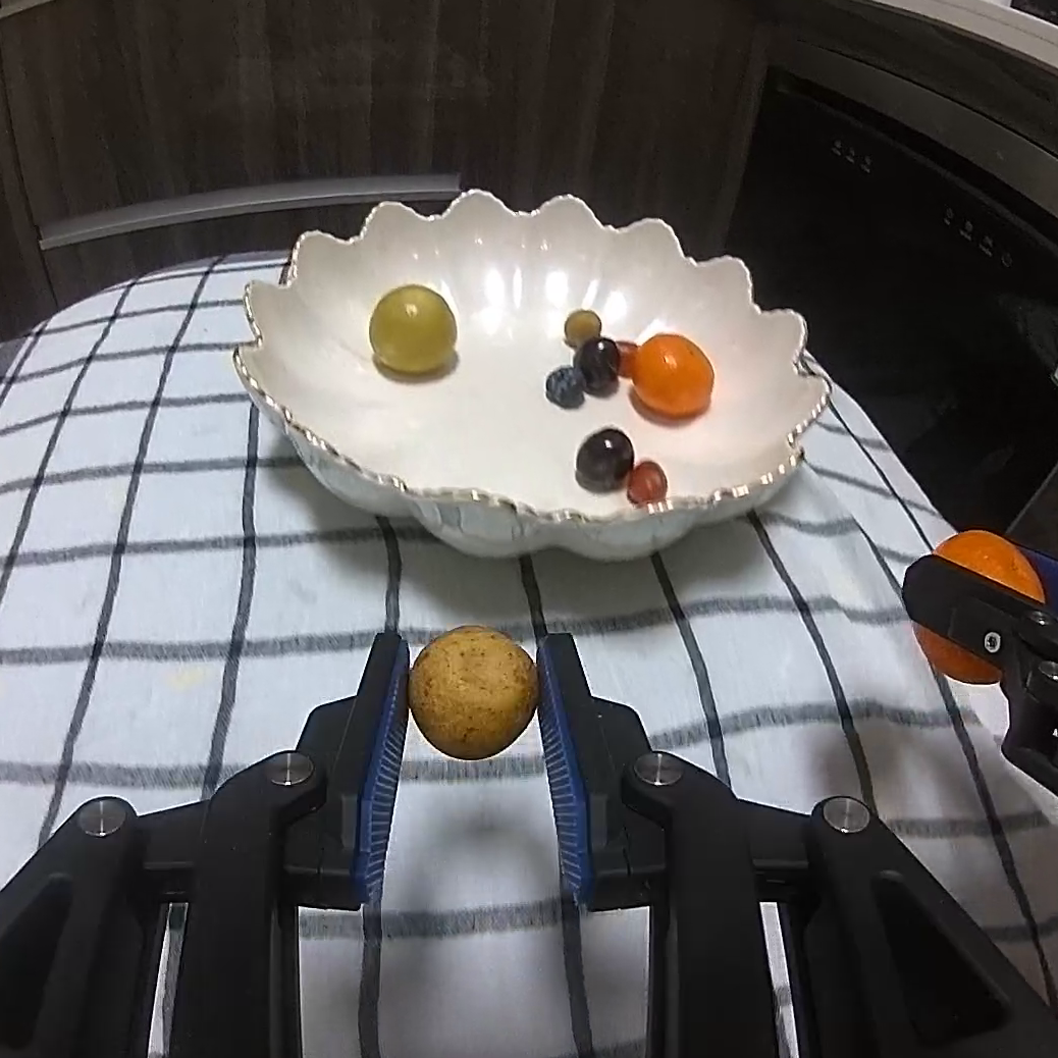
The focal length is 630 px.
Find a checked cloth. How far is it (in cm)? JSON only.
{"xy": [92, 615], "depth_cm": 22.6}
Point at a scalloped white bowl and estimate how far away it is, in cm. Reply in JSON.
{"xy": [377, 482], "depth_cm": 21.1}
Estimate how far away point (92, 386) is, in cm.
32.5
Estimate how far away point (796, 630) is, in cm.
24.1
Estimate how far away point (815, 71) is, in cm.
54.3
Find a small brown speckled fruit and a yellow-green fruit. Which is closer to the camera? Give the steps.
Small brown speckled fruit: at (473, 691), depth ≈ 10.7 cm
Yellow-green fruit: at (413, 331), depth ≈ 31.6 cm
Compare the depths: 10.7 < 31.6
Closer: small brown speckled fruit
